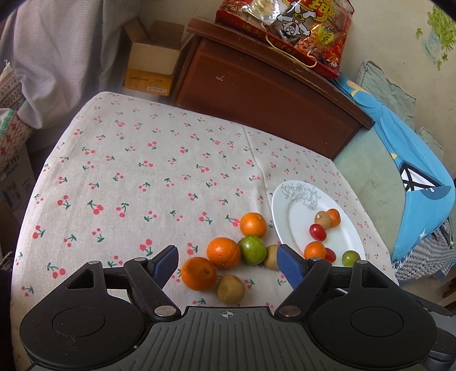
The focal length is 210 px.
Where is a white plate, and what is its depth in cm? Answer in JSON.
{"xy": [296, 201], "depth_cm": 32.6}
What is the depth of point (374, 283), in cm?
7.1
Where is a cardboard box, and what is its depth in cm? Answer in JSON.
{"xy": [156, 53], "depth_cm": 40.1}
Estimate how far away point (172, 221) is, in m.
0.22
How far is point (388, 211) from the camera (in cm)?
37.4
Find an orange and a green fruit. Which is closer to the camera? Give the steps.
Orange: pixel (198, 273), depth ~ 16.9 cm
Green fruit: pixel (252, 247), depth ~ 21.0 cm
Comparison: 16.9 < 21.0
Answer: orange
